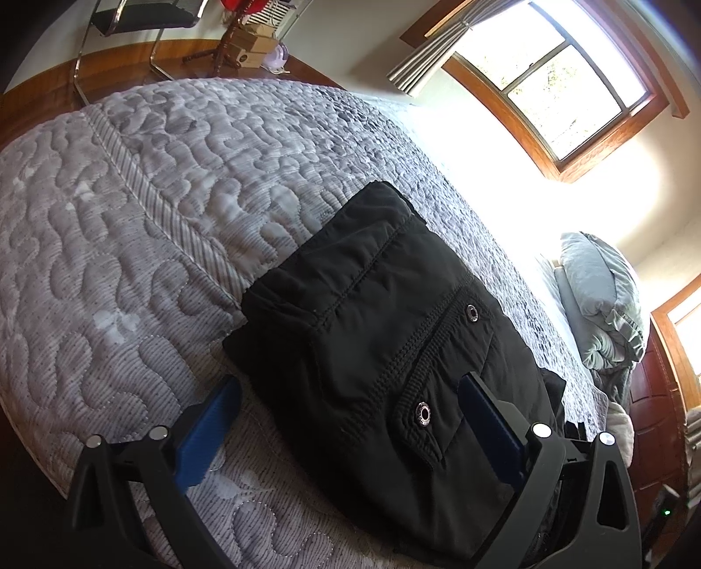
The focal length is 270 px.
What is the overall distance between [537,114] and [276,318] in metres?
2.343

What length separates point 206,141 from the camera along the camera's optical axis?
6.07 inches

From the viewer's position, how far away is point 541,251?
119.1 cm

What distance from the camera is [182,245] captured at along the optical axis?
0.396 ft

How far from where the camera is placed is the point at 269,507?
0.086 m

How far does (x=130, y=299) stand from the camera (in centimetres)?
9.2

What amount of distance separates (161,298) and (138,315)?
1.5cm

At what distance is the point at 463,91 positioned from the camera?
1374 mm

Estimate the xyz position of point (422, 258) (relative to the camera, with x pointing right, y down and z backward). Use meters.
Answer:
(0.044, -0.024, -0.160)

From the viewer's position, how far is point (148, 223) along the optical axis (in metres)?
0.112

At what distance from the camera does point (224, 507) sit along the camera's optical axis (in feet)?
0.246

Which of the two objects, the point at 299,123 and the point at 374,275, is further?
the point at 299,123

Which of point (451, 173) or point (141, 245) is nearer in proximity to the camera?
point (141, 245)

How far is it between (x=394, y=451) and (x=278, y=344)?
0.217 ft

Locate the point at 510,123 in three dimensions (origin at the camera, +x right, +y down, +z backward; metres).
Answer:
(1.151, -1.251, -1.373)

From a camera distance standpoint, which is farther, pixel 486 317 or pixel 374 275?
pixel 486 317

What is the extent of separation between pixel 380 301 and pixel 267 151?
15.3cm
